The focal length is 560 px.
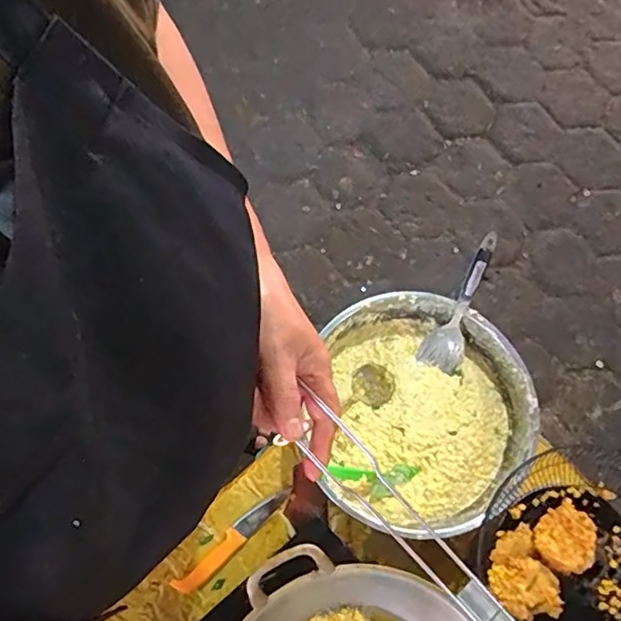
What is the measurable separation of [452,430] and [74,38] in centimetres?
84.5

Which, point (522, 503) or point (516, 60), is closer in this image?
point (522, 503)

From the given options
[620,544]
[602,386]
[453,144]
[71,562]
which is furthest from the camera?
[453,144]

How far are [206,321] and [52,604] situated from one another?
0.14 m

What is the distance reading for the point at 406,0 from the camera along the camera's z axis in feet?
5.88

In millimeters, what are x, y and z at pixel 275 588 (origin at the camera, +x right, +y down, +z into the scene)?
(-44, 354, 680)

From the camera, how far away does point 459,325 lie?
926mm

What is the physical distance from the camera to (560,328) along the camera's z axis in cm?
143.6

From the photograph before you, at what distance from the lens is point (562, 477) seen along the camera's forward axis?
0.85m

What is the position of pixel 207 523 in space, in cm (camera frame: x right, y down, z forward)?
(-17.1, 35.7, 90.1)

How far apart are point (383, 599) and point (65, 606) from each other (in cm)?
57.8

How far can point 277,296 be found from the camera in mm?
373

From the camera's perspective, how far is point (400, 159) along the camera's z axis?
1.61 m

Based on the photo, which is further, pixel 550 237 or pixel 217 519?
pixel 550 237

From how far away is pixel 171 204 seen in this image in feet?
0.80

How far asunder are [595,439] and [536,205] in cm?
64.8

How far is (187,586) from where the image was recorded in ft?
2.84

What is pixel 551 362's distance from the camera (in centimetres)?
140.9

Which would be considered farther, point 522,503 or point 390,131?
point 390,131

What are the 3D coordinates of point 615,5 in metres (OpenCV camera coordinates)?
(0.946, -0.937, 1.824)

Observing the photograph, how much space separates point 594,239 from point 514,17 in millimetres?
772

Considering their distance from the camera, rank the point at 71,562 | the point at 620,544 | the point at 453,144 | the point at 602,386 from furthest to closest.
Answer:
the point at 453,144
the point at 602,386
the point at 620,544
the point at 71,562

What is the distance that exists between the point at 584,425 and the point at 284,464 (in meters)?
0.83
